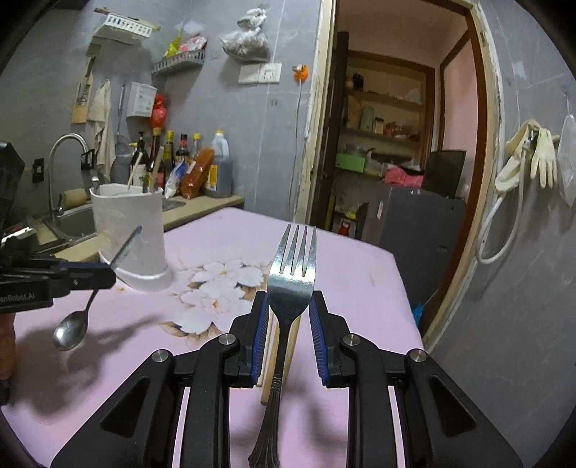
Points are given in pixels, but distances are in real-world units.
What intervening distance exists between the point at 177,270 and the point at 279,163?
0.582m

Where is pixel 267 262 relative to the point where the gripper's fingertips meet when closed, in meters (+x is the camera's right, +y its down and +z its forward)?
(-0.031, 0.001, 0.239)

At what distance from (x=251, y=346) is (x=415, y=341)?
0.765 feet

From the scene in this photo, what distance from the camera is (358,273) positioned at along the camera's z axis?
1.217 feet

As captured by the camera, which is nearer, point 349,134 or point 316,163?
point 316,163

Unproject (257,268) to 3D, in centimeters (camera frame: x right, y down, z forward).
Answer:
(-4.5, 4.4, 34.4)

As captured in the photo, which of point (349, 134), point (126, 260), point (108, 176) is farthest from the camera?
point (349, 134)

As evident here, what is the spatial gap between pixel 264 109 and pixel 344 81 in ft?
4.070

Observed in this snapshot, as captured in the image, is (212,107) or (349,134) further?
(349,134)

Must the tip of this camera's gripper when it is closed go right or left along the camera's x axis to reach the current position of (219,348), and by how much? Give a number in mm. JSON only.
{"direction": "left", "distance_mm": 26}

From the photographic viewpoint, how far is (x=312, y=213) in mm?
877

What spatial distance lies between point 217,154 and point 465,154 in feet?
3.991

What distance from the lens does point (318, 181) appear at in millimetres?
864

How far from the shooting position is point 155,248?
244 mm

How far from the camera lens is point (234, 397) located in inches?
5.70

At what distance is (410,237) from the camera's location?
103.4 cm

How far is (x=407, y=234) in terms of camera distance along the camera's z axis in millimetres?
1034

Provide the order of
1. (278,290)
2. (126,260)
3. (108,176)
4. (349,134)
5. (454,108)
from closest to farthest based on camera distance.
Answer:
1. (278,290)
2. (126,260)
3. (108,176)
4. (454,108)
5. (349,134)

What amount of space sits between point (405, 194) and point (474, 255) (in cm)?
47.4

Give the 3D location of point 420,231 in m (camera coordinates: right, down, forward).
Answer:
(0.708, -0.048, 1.013)

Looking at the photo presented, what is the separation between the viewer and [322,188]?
146.2 centimetres

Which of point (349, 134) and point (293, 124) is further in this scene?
point (349, 134)

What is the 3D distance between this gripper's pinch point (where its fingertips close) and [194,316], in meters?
0.146

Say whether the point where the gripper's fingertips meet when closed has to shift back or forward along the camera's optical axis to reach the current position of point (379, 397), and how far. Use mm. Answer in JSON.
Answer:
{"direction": "back", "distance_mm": 82}

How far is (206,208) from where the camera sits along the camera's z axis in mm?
637

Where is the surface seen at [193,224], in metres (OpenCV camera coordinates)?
(-0.217, -0.037, 0.491)

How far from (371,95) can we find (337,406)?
2.178 m
